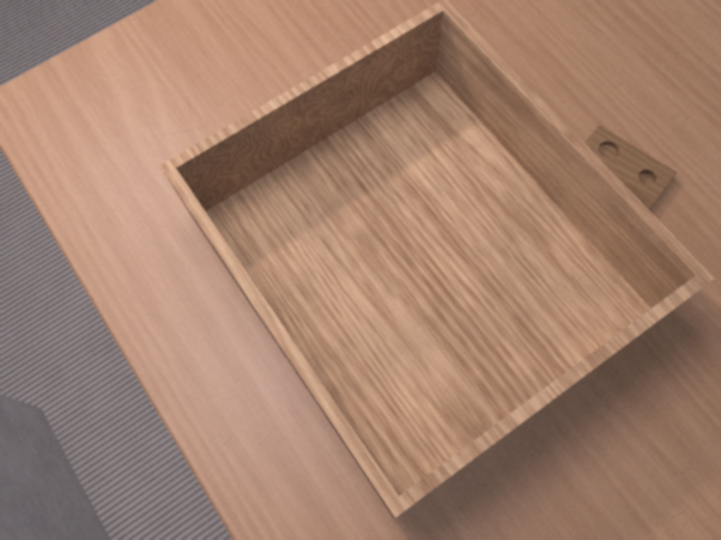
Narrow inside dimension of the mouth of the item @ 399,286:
9.1 inches
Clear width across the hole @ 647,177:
0.6 inches
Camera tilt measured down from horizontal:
69 degrees
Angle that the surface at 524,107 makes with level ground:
89 degrees
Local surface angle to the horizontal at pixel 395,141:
0 degrees
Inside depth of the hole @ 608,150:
0.2 inches
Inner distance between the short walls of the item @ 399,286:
10.4 inches
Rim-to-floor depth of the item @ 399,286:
2.9 inches
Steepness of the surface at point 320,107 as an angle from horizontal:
90 degrees
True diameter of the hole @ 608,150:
0.7 inches
